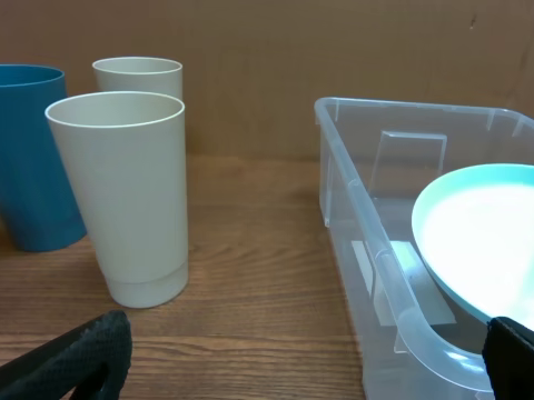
To aim the arm at the white cup at (117, 128), jog it 11.9 centimetres to the left and 1.5 centimetres up.
Of the container at (394, 143) and the blue cup at (3, 93), the one closer to the gripper's fingertips is the blue cup.
The white cup at (117, 128) sits 22.3 centimetres from the camera.
